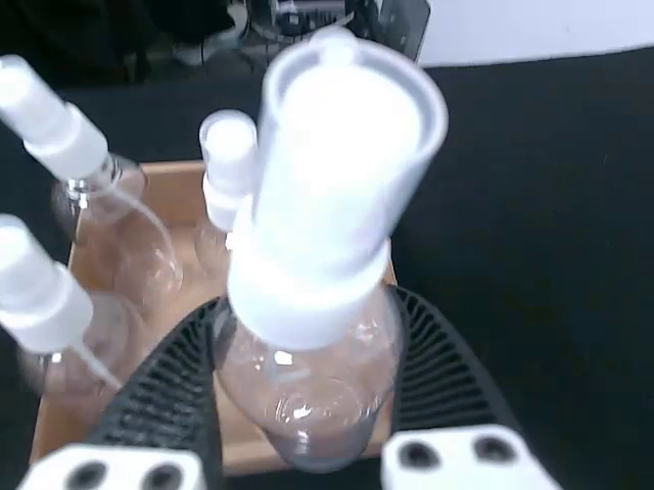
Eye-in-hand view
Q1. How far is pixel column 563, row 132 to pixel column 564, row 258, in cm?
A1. 11.3

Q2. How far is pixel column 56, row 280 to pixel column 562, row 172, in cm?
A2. 32.3

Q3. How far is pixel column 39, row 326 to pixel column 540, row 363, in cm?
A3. 24.3

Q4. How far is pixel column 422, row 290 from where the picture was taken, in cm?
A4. 27.6

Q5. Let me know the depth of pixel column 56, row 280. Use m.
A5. 0.134

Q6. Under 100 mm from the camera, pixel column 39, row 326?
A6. No

